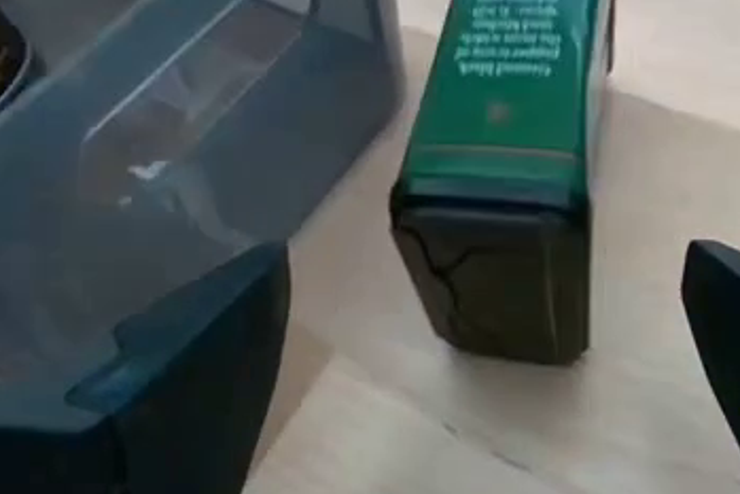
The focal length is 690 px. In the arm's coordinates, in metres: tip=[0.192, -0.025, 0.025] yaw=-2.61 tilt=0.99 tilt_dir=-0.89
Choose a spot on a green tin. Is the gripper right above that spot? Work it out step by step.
Green tin: pixel (512, 140)
Going straight down, the gripper lands at: (499, 270)
Error right in the picture ≈ 0.006 m
Error up in the picture ≈ 0.015 m
Picture right, in the arm's axes = (cos(yaw), sin(yaw)) = (cos(-2.61), sin(-2.61)) = (-0.862, -0.507)
Picture up, in the arm's axes = (-sin(yaw), cos(yaw)) = (0.507, -0.862)
Move = error right * picture right + error up * picture up = 0.006 * (-0.862, -0.507) + 0.015 * (0.507, -0.862) = (0.002, -0.016) m
Target = tip + move = (0.192, -0.025) + (0.002, -0.016) = (0.194, -0.041) m
Distance to move = sqrt(0.002^2 + (-0.016)^2) = 0.016 m
Lined up (within 0.02 m)? 0.016 < 0.02, so yes
